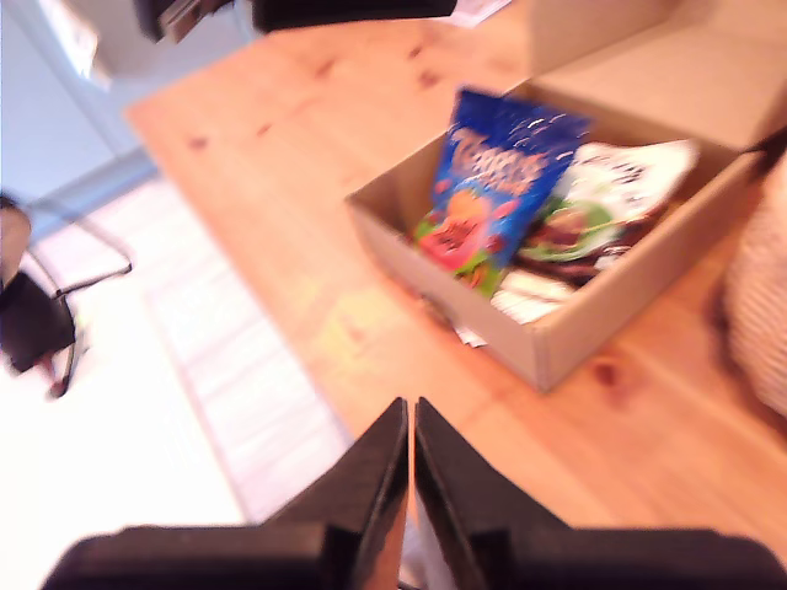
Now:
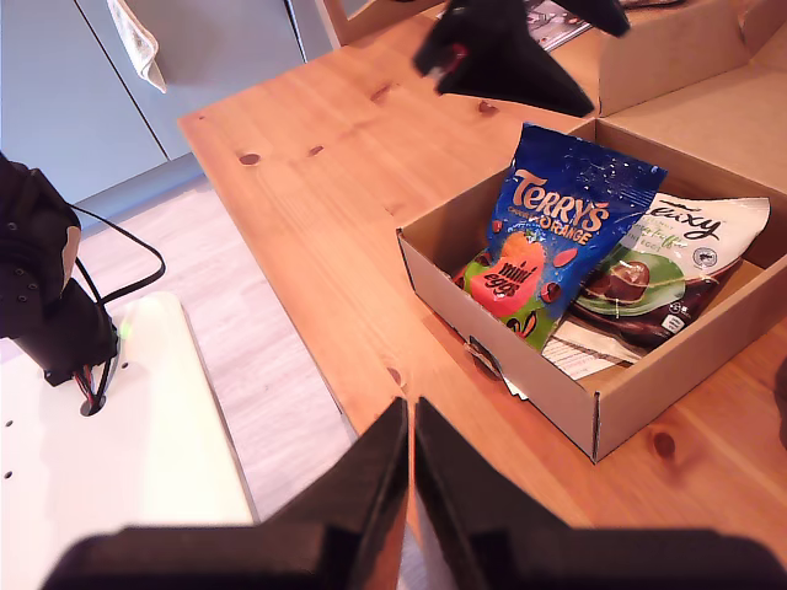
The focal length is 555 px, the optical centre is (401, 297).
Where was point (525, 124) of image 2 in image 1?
[464, 89]
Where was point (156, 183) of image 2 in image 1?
[108, 180]
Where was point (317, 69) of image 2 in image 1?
[261, 50]
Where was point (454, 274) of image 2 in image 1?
[403, 237]
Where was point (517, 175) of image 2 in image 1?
[456, 137]
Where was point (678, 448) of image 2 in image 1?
[619, 376]
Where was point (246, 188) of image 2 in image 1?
[197, 173]
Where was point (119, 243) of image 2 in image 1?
[76, 245]
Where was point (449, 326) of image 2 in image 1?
[402, 286]
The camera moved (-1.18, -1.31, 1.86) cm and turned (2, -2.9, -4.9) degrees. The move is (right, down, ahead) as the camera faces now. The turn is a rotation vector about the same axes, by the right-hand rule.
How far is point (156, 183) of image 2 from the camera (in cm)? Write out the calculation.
In image 1: (108, 180)
Lens distortion: small
With the camera's turn undone = (108, 180) rotated by (-2, 2.9, 4.9) degrees = (155, 180)
Parallax in y = 180 - 183 = -3 px, too small to triangulate
Estimated depth ≈ 195.7 cm
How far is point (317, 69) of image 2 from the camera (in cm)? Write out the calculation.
In image 1: (261, 50)
Lens distortion: small
With the camera's turn undone = (261, 50) rotated by (-2, 2.9, 4.9) degrees = (312, 66)
Parallax in x = 312 - 317 = -5 px, too small to triangulate
Estimated depth ≈ 79.8 cm
